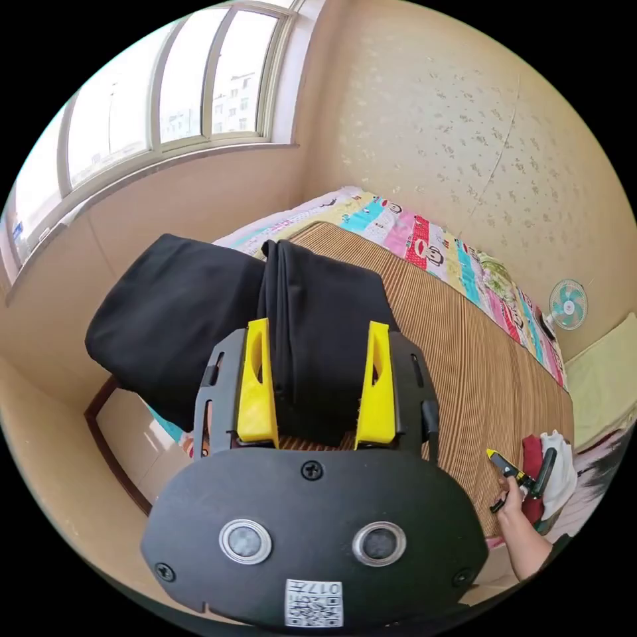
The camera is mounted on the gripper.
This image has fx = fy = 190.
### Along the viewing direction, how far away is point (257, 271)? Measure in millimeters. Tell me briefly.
The estimated depth of point (257, 271) from the camera is 309 mm.

